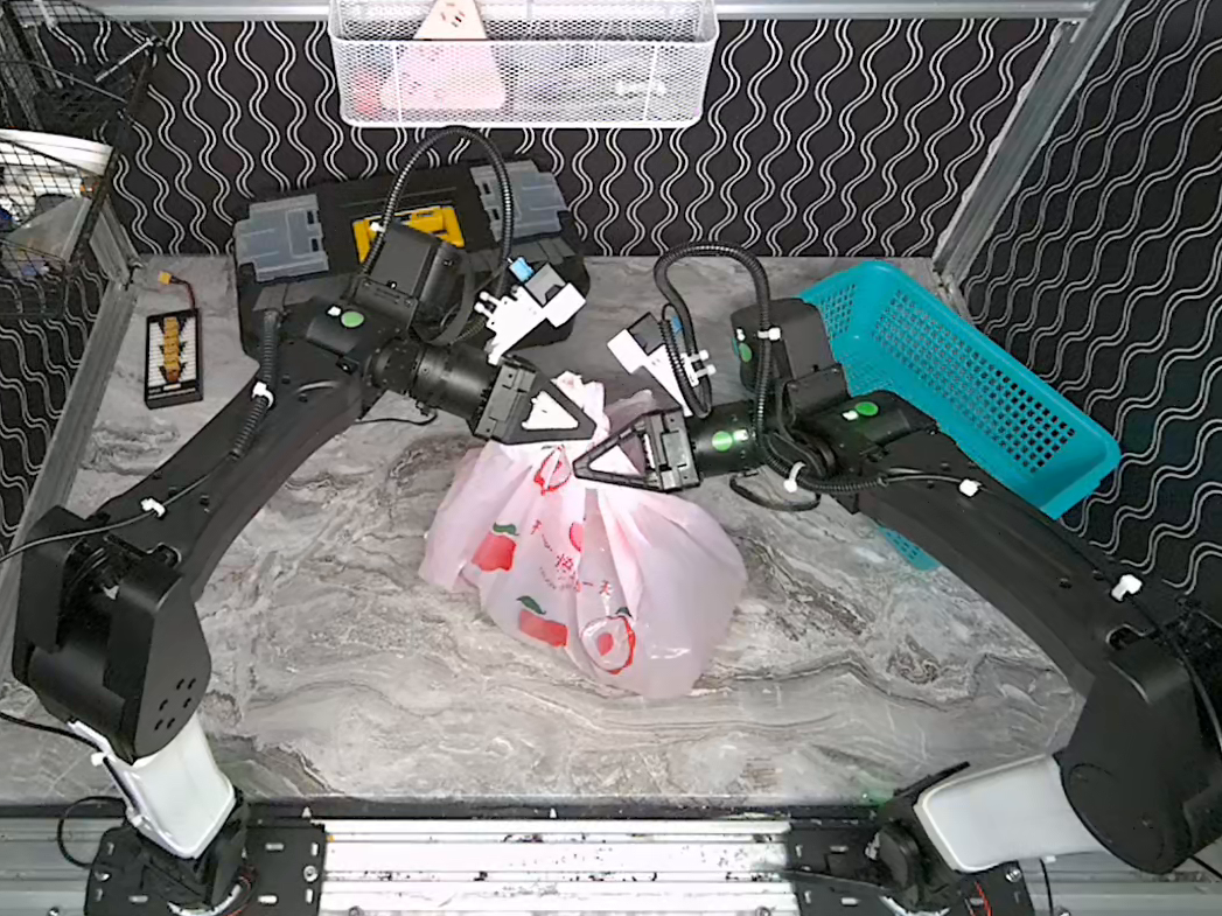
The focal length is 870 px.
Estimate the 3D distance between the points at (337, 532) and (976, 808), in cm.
63.4
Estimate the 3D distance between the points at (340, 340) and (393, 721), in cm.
44.5
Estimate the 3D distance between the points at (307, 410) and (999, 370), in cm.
82.8
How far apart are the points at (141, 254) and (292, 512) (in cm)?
51.4
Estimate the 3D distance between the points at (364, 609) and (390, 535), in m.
0.089
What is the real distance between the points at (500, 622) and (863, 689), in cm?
36.9
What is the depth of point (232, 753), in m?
0.827
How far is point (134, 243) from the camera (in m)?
1.248
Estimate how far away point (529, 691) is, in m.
0.861
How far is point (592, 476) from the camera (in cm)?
73.3
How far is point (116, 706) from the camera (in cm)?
47.2
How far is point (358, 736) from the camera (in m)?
0.835
